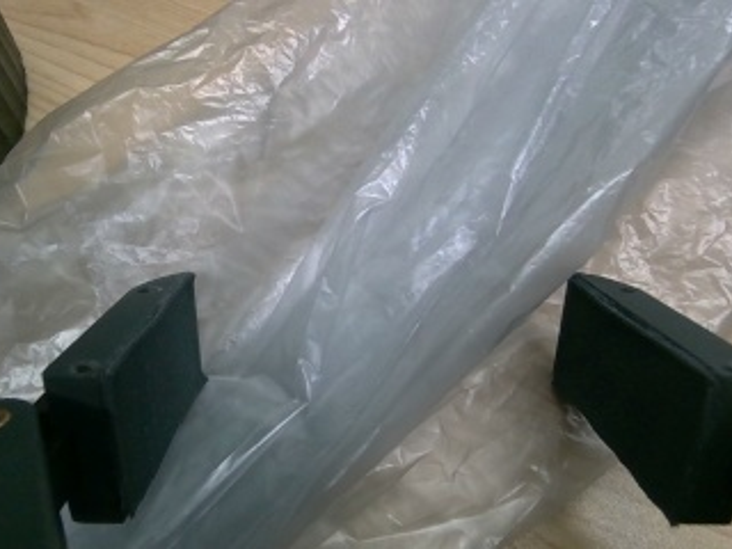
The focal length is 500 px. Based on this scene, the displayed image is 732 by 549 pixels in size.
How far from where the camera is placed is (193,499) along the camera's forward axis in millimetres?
76

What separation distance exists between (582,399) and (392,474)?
0.121ft

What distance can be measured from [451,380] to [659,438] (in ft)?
0.130

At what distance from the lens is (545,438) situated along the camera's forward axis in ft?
0.314

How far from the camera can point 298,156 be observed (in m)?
0.130

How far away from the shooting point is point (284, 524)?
90mm

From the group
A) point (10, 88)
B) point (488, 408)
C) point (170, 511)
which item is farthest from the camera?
point (10, 88)

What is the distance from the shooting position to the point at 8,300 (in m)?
0.104

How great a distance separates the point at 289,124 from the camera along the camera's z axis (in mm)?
135

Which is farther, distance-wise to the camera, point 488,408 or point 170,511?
point 488,408

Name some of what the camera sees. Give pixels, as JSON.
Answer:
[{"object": "bag", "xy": [392, 229]}]

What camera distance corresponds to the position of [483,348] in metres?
0.105

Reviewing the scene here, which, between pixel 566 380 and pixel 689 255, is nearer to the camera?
pixel 566 380

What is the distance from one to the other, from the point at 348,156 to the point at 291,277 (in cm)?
3.9

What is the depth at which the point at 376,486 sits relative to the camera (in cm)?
9.4

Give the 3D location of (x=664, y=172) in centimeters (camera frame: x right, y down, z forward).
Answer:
(7.5, -2.6, 12.9)

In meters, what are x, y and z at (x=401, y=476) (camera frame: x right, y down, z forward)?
(0.007, 0.038, 0.094)
